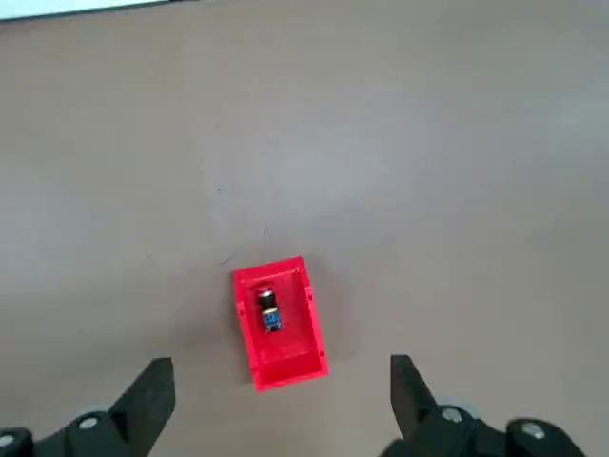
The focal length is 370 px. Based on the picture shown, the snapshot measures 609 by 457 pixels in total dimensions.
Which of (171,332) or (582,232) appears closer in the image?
(171,332)

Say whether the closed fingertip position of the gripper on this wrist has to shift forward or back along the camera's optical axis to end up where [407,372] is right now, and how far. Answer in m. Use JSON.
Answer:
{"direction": "back", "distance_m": 0.034}

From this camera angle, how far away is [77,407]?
0.593 meters

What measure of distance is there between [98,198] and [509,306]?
721 mm

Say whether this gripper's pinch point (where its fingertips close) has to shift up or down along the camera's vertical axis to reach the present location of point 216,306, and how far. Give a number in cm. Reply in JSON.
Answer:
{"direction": "down", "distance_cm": 7.0}

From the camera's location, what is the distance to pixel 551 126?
0.647 metres

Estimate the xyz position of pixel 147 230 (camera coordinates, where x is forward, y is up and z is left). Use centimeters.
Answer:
(59.0, -0.1, 25.5)

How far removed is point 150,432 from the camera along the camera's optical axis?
126mm

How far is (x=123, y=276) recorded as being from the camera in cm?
59.0

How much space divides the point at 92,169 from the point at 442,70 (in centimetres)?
59.7

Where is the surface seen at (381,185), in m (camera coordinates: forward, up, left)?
(0.622, 0.076, -0.127)

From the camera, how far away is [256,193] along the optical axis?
0.604 metres

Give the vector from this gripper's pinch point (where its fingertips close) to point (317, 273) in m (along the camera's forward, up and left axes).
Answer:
(0.463, -0.018, -0.028)

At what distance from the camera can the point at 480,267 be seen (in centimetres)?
64.6

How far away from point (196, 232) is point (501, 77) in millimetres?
584

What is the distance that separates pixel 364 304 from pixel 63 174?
530 mm

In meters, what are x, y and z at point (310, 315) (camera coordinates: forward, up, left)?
(0.544, -0.126, -0.007)

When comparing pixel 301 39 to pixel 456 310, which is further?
pixel 456 310

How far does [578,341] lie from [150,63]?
34.80 inches

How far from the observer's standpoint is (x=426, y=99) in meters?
0.623

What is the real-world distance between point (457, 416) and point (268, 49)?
0.614m

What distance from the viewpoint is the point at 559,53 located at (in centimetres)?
64.2

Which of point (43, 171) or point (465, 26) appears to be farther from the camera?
point (465, 26)

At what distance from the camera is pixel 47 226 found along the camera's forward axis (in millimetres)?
575

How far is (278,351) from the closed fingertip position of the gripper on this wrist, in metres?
0.484
